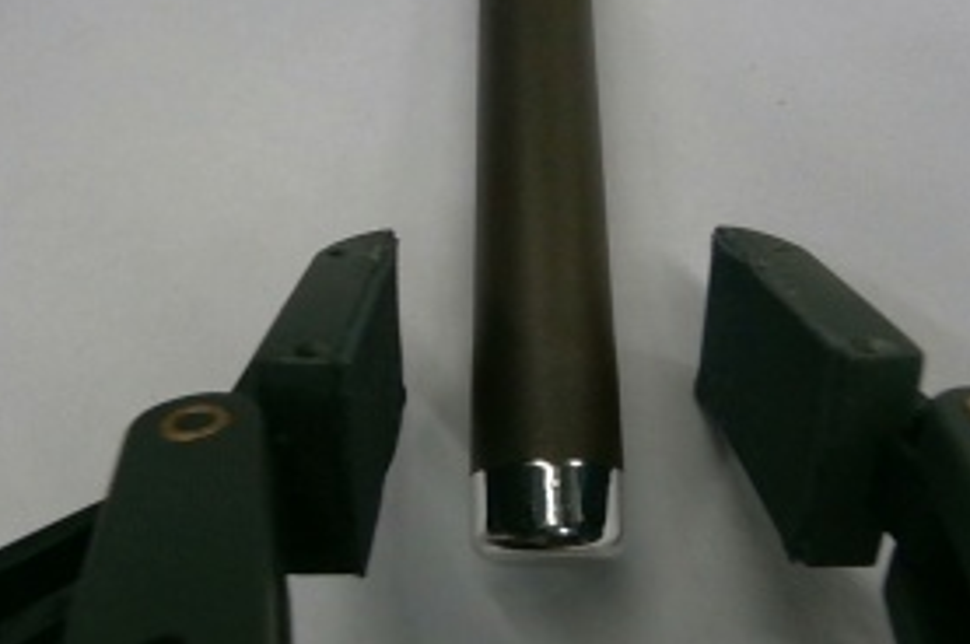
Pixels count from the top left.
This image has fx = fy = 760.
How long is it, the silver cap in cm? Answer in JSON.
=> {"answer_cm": 1.6}
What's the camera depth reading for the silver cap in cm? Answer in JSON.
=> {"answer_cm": 8.6}
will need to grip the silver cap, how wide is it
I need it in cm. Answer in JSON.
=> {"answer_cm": 1.0}
